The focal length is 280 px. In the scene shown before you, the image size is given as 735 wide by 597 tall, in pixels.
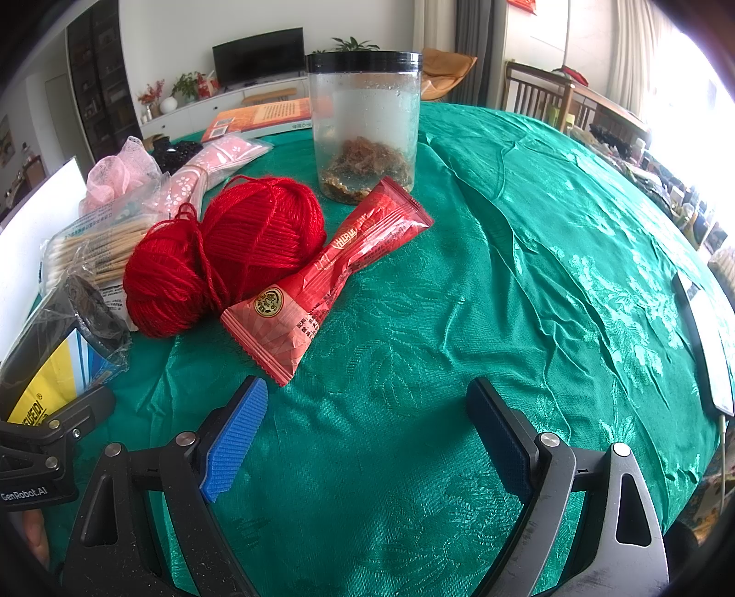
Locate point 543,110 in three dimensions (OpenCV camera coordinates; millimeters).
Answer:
(1341, -1446, 1419)

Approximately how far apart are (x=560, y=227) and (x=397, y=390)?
20.6 centimetres

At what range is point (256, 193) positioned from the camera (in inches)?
4.50

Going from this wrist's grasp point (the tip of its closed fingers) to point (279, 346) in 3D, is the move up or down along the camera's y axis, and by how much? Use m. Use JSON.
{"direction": "up", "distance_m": 0.019}

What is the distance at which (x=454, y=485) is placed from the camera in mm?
90

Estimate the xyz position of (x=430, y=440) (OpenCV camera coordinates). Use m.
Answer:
(0.027, 0.055, 0.102)

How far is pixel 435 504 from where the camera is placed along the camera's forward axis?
0.280ft

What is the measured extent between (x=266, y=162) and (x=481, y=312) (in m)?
0.268

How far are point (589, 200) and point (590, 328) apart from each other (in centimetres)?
21.5

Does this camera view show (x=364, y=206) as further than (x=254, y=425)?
Yes

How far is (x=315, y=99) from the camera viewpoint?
0.156m

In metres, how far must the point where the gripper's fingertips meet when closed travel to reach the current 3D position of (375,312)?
0.036

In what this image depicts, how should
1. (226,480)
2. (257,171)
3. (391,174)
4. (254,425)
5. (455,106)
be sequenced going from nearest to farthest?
(226,480), (254,425), (391,174), (257,171), (455,106)

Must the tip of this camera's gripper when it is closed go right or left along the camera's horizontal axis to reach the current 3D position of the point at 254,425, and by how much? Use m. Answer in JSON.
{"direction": "left", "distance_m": 0.043}

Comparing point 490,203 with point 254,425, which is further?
point 490,203

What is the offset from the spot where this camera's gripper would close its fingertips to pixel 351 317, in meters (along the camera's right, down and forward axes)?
(-0.007, -0.030, 0.012)

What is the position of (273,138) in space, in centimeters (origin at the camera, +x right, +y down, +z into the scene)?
(-12.1, -22.1, 31.9)

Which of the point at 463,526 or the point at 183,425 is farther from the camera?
the point at 183,425

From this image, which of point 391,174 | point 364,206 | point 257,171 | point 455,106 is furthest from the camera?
point 455,106

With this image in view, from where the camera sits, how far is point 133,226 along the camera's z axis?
0.141m

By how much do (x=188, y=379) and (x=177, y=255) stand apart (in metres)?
0.061

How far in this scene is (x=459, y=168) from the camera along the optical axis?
252mm

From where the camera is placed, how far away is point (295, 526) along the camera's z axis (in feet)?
0.263

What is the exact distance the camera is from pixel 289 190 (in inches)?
4.79

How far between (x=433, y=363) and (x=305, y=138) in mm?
326

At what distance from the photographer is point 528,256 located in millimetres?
170

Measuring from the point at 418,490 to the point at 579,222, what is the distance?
263 millimetres
